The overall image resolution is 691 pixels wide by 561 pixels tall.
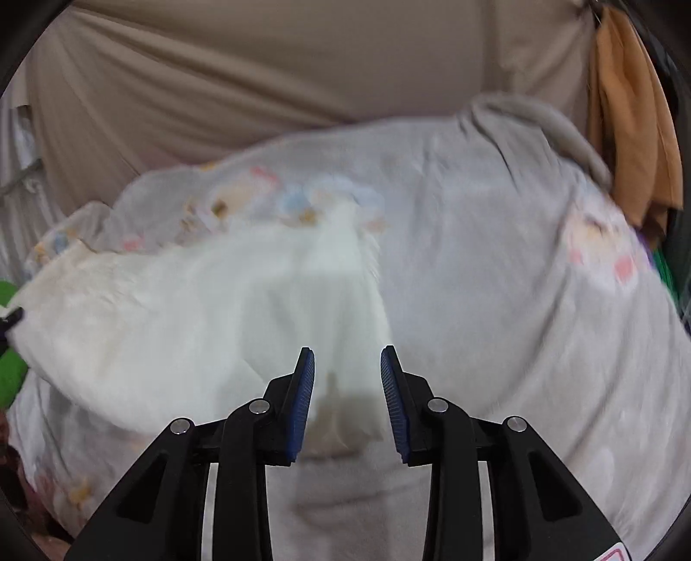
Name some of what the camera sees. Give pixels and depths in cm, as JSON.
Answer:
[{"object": "jacket", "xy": [182, 319], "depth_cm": 25.0}]

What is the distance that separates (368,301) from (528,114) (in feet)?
1.51

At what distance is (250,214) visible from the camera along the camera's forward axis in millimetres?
376

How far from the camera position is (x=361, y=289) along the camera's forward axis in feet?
0.82

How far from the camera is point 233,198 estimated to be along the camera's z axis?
1.432 feet

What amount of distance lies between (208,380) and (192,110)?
59.8 centimetres

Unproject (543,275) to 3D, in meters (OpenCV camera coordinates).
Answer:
(0.217, -0.016, 0.241)

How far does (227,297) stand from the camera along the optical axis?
257 millimetres

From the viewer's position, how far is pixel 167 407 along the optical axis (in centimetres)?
18.8

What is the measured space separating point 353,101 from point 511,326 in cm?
53.0

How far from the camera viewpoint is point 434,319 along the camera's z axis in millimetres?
235

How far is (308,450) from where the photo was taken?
16.8 cm

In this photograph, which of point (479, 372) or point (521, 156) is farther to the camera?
point (521, 156)

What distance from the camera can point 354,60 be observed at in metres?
0.39

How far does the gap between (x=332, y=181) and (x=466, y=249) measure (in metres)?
0.24

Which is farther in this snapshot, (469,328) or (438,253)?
(438,253)

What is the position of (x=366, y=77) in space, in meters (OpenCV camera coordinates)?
(0.037, -0.436, 0.424)

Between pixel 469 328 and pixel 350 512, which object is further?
pixel 469 328
